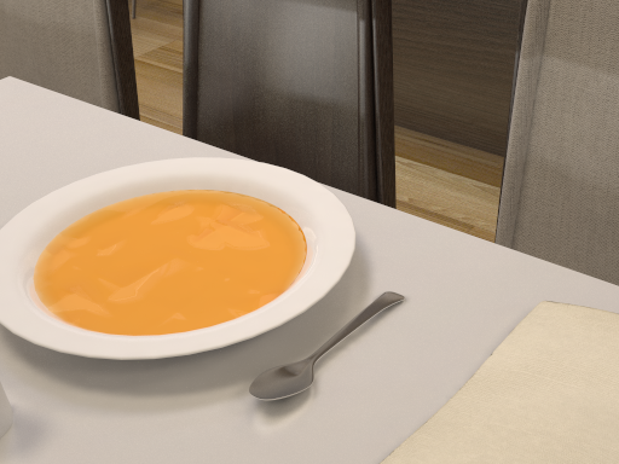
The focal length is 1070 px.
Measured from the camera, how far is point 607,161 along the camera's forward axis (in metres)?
1.28

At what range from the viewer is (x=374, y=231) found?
100 cm

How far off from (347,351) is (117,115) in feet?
1.73

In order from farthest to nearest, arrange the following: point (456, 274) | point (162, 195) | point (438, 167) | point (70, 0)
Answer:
point (438, 167) → point (70, 0) → point (162, 195) → point (456, 274)

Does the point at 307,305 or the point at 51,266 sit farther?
the point at 51,266

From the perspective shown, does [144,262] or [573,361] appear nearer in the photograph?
[573,361]

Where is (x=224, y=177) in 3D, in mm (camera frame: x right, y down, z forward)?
(-83, -54, 1049)

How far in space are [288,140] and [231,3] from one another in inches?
8.9

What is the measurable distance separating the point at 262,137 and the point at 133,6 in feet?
7.52

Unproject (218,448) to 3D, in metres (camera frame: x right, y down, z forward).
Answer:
(-0.06, 0.15, 0.77)

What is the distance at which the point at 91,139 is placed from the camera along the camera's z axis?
120cm

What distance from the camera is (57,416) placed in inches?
31.8

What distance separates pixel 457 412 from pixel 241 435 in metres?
0.15

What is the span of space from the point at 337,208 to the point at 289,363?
0.61ft

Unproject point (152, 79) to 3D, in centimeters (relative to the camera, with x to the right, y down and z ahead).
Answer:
(-48, -47, 330)

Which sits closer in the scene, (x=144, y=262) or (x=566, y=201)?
(x=144, y=262)

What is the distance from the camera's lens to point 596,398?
2.50 feet

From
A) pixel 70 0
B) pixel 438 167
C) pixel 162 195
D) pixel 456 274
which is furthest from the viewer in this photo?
pixel 438 167

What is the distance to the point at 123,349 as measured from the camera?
82 centimetres

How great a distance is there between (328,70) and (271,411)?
2.67 feet

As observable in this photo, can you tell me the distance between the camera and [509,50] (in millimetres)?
2584

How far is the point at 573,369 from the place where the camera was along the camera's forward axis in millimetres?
789

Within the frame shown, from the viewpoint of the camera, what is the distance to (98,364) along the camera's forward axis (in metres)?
0.86
